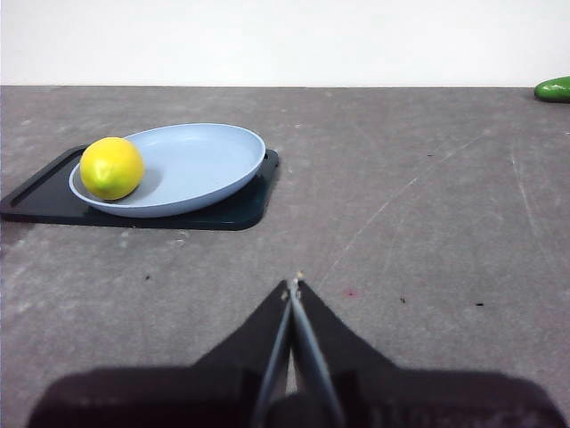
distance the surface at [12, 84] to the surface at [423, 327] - 89 centimeters
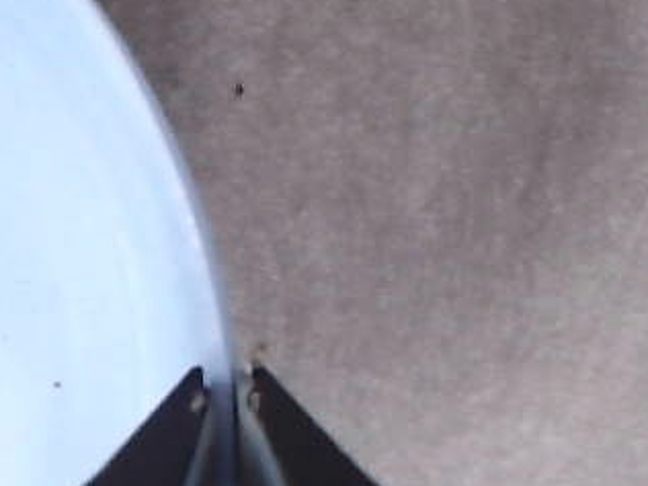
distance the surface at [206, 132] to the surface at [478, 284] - 10 centimeters
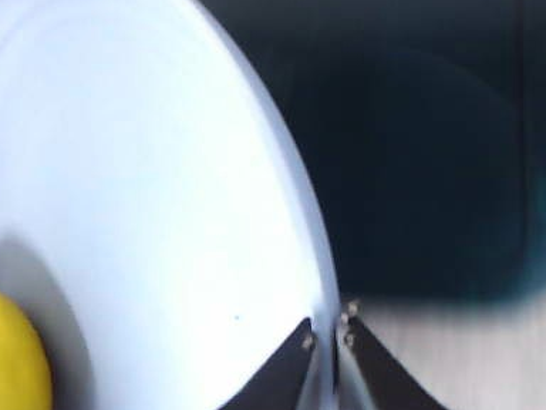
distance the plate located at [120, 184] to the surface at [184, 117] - 4 centimeters
